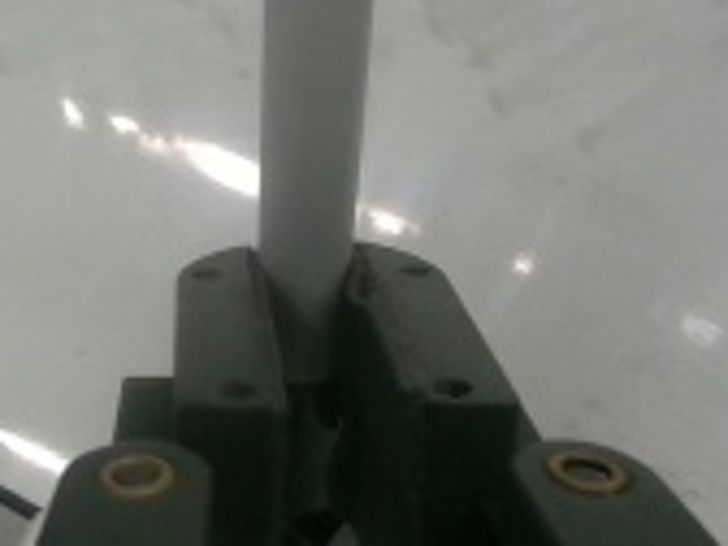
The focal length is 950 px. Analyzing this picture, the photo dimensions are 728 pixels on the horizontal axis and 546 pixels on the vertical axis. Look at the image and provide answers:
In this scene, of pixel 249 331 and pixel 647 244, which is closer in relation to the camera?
pixel 249 331

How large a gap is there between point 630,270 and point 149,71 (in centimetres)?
9.7

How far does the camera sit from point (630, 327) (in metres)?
0.162

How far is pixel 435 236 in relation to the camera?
0.170 metres

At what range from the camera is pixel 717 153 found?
164 mm

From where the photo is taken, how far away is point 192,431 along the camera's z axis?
0.248ft

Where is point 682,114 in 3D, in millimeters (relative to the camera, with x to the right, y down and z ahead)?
(52, -26, 166)

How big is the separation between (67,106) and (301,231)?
0.110m

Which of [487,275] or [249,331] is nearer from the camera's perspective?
[249,331]

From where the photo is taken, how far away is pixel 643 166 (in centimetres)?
16.6

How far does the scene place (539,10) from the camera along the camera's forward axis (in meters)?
0.173

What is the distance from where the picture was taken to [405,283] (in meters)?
0.099

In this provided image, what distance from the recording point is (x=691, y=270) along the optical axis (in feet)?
0.532

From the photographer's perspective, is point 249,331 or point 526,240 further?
point 526,240

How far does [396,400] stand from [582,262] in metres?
0.090

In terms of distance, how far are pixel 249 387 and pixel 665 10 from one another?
12.2cm

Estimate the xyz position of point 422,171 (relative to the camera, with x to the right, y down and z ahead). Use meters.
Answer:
(0.010, -0.018, 0.172)
